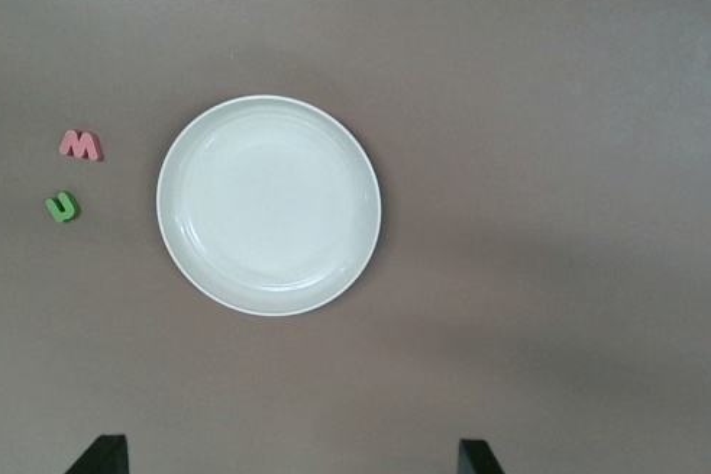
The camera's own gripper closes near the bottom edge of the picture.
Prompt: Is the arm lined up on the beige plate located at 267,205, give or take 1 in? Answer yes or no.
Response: no

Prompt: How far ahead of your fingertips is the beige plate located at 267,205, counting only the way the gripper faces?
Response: 35.9 cm

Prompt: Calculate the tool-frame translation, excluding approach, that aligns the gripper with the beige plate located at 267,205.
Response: left by 4.8 cm / up by 5.7 cm

